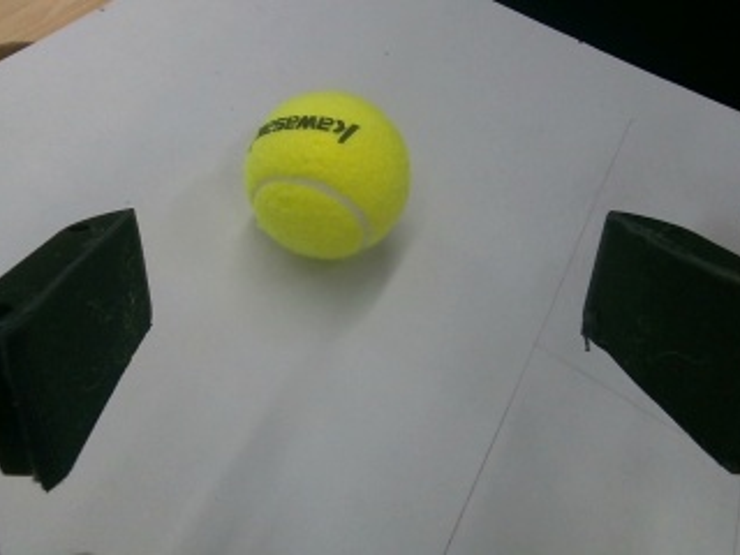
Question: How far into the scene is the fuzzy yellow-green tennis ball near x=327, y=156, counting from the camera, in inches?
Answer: 6.8

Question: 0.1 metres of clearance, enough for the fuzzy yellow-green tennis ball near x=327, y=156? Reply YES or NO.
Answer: YES

